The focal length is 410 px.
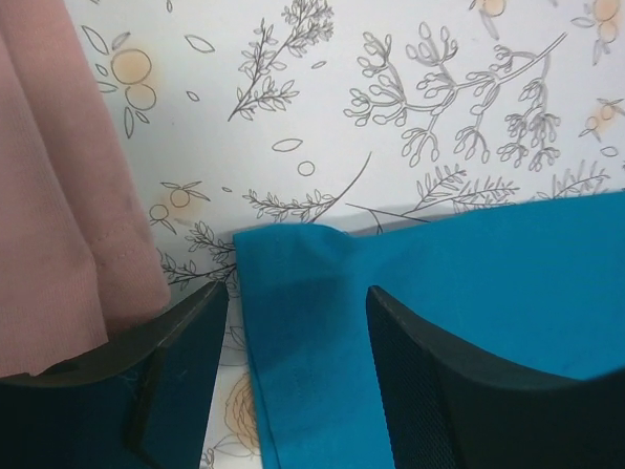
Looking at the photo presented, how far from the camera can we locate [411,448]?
89 mm

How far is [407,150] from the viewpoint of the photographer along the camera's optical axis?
0.17 metres

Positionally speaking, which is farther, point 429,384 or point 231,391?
point 231,391

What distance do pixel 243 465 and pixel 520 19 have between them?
21.6 centimetres

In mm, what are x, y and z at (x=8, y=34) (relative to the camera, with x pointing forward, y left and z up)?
(86, 65, 43)

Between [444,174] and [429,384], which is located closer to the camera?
[429,384]

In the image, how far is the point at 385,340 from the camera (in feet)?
0.38

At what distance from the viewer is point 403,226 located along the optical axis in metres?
0.17

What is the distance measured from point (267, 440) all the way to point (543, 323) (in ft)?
0.45

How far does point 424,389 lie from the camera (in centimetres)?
8.1

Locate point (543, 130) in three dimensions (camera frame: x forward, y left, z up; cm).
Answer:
(18.1, -10.0, 4.5)

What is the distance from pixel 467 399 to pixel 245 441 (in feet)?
0.44

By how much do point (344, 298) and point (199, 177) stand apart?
2.90 inches

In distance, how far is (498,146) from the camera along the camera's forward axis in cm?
17.6

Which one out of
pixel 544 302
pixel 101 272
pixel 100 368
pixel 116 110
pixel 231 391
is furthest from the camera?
pixel 544 302

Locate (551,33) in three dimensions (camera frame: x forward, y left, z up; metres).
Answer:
(0.174, -0.099, 0.084)

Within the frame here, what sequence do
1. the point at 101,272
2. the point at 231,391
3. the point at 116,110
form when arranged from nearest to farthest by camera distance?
the point at 101,272, the point at 116,110, the point at 231,391

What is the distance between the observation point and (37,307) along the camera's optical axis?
0.304ft

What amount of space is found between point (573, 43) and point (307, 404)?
0.619 ft

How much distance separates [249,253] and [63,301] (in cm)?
7.0

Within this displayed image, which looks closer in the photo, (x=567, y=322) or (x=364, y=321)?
(x=364, y=321)

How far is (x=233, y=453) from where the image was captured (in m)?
0.17

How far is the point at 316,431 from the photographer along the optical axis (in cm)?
17.2
